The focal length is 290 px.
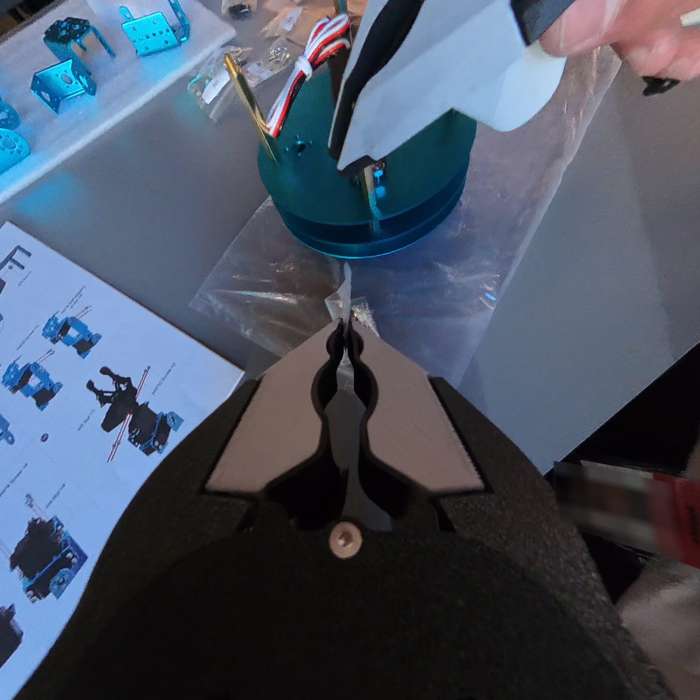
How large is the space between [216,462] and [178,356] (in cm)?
14.2

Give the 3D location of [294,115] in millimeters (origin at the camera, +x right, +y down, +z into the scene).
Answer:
(-34, -143, 179)

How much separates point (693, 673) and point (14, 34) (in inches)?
34.00

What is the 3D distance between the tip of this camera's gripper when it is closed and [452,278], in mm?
67

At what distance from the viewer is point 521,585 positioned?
0.152 ft

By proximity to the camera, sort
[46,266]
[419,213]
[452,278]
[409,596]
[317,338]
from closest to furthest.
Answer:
[409,596]
[317,338]
[419,213]
[452,278]
[46,266]

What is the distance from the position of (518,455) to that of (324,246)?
0.136 metres

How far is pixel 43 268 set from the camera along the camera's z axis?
23.4cm

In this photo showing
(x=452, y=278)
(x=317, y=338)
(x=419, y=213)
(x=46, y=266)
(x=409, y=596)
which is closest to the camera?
(x=409, y=596)

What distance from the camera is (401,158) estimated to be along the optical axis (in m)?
0.150

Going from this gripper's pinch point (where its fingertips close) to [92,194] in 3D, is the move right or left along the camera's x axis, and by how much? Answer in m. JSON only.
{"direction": "left", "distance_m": 0.220}

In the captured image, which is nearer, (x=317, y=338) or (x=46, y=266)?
(x=317, y=338)

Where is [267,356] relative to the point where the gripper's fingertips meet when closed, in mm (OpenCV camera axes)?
(-49, 18, 23)

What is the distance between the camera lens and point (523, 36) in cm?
7.3

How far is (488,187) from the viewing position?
183 millimetres

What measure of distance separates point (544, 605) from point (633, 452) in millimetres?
175

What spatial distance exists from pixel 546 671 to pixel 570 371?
0.453ft

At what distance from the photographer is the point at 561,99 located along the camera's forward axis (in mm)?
194

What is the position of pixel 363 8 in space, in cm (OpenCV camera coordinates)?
(1.2, -29.8, 25.6)

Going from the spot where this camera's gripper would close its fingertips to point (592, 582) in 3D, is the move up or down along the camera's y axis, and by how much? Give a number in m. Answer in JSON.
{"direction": "down", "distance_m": 0.054}

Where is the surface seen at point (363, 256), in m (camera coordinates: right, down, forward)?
(0.007, -0.051, 0.161)

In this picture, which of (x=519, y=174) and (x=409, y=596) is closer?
(x=409, y=596)

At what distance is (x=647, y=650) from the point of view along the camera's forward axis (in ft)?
0.536

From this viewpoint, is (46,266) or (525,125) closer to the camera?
(525,125)

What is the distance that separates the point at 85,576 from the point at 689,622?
32.7 centimetres

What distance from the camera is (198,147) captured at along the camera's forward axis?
246mm

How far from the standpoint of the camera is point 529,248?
167mm
